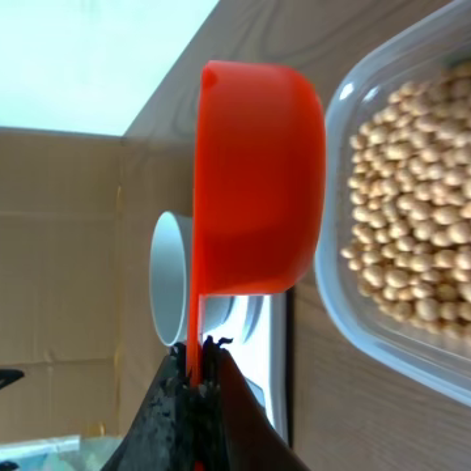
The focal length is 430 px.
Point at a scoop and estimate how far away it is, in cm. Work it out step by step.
Pixel: (261, 141)
Edges: (195, 222), (318, 227)
Apparent size = sqrt((318 - 195)**2 + (227 - 222)**2) = 123 px
Real size ~ 2.9 cm
Distance = focal length * real size / apparent size = 430 * 2.9 / 123 = 10.1 cm
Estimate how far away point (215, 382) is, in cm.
7.7
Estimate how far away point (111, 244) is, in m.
1.157
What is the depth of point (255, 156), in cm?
9.3
